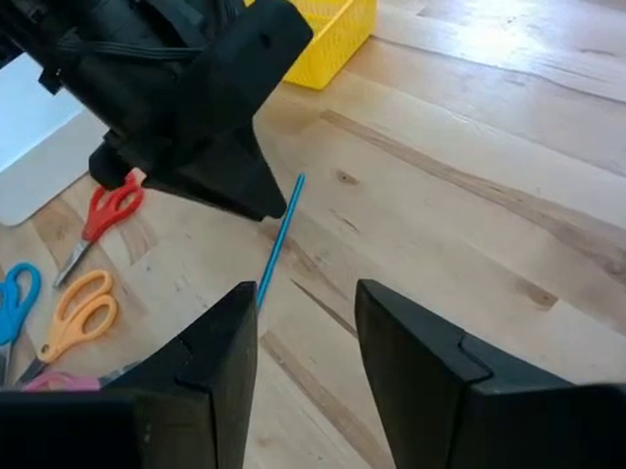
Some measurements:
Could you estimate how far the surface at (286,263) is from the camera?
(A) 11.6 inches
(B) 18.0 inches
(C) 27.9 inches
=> A
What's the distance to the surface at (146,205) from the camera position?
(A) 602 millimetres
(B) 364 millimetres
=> B
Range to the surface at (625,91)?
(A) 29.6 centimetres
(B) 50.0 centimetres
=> A
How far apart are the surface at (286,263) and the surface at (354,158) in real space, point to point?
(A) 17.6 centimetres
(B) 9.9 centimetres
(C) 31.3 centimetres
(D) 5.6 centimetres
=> B
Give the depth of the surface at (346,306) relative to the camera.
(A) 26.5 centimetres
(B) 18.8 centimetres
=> A
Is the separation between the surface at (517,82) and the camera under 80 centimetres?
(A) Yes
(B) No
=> A
